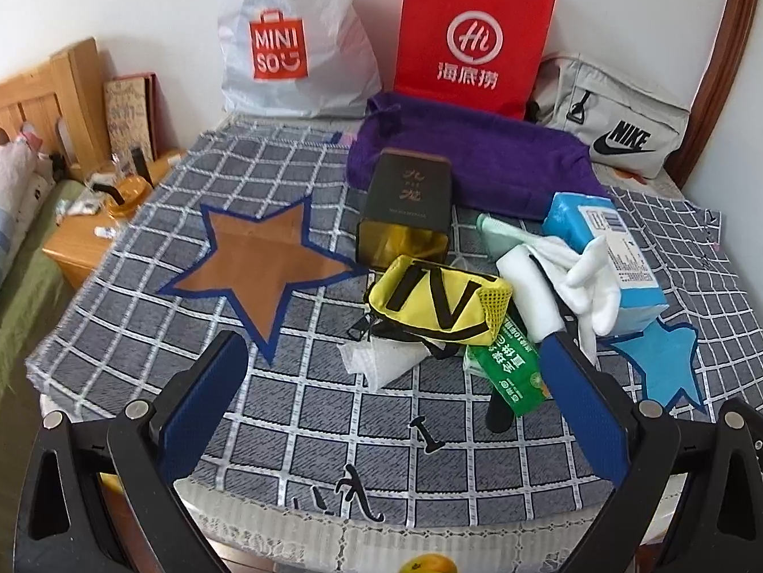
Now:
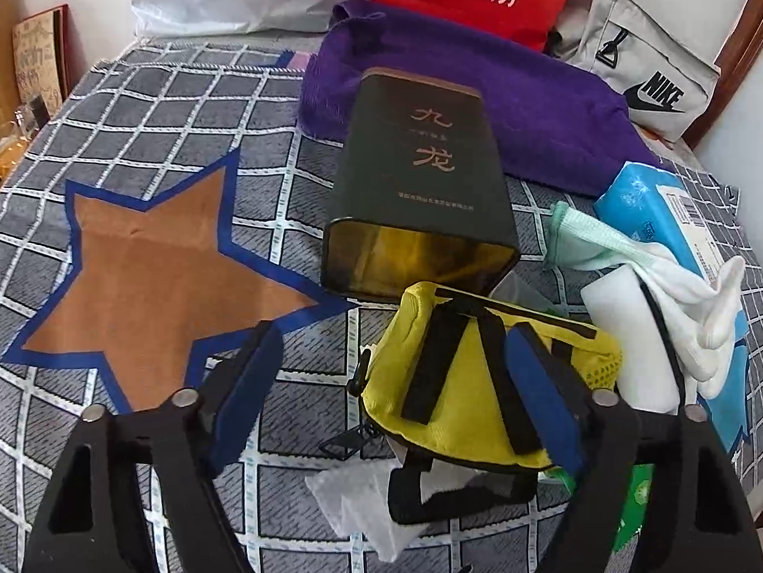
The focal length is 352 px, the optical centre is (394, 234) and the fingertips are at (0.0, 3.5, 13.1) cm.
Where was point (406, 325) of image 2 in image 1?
[393, 270]
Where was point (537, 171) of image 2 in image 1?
[497, 205]
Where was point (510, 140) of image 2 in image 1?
[474, 186]
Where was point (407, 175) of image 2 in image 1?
[395, 201]
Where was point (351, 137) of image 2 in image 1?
[372, 186]
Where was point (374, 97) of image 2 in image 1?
[384, 165]
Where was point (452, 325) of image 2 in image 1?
[417, 273]
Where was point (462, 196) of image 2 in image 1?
[421, 210]
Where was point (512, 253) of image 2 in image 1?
[447, 238]
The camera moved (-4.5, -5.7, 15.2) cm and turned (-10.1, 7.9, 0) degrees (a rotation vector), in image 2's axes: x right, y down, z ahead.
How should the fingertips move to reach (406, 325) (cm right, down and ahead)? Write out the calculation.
Same point in image 1: (393, 270)
Lens distortion: small
Corrected for the turn = (393, 270) rotated by (10.1, -7.9, 0) degrees = (344, 208)
Disparity in y = 208 - 325 = -117 px
Pixels from centre = 208 - 234 = -26 px
Depth = (focal length · move down - pixels from centre · move ahead) / disparity = (352 · (-5.7) - (-26) · 15.2) / (-117) = (-2006.4 - (-395.2)) / (-117) = -1611.2 / (-117) = 13.8 cm
Right of the camera = (x - centre x) · depth / focal length = (406 - 394) · 13.8 / 352 = 0.5 cm
Down from the camera = (y - centre y) · depth / focal length = (325 - 234) · 13.8 / 352 = 3.6 cm
From the fingertips = (right, down, depth) - fingertips = (0.5, 3.6, 13.8) - (0.0, 3.5, 13.1) = (0.5, 0.1, 0.7) cm
Between the fingers? maybe
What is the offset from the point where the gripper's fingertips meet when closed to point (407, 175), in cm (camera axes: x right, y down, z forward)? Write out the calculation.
Same point in image 1: (395, 201)
Lens distortion: small
Corrected for the turn = (395, 201) rotated by (10.1, -7.9, 0) degrees = (345, 136)
Disparity in x = 345 - 407 = -62 px
Pixels from centre = 345 - 394 = -49 px
Depth = (focal length · move right - pixels from centre · move ahead) / disparity = (352 · (-4.5) - (-49) · 15.2) / (-62) = (-1584 - (-744.8)) / (-62) = -839.2 / (-62) = 13.5 cm
Right of the camera = (x - centre x) · depth / focal length = (407 - 394) · 13.5 / 352 = 0.5 cm
Down from the camera = (y - centre y) · depth / focal length = (175 - 234) · 13.5 / 352 = -2.3 cm
From the fingertips = (right, down, depth) - fingertips = (0.5, -2.3, 13.5) - (0.0, 3.5, 13.1) = (0.5, -5.8, 0.4) cm
Between the fingers? no
